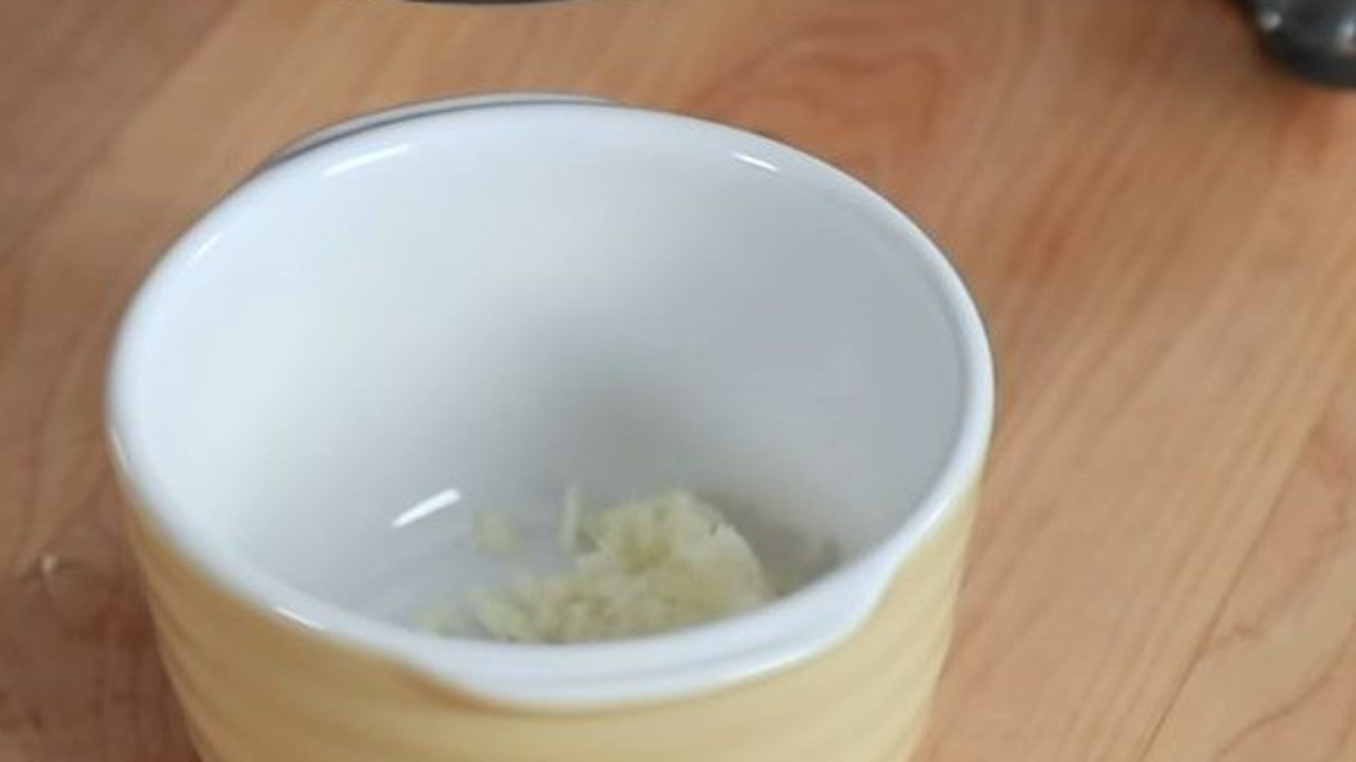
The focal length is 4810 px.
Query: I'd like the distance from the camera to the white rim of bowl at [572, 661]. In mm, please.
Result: 503 mm.
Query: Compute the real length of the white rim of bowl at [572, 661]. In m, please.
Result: 0.091 m.
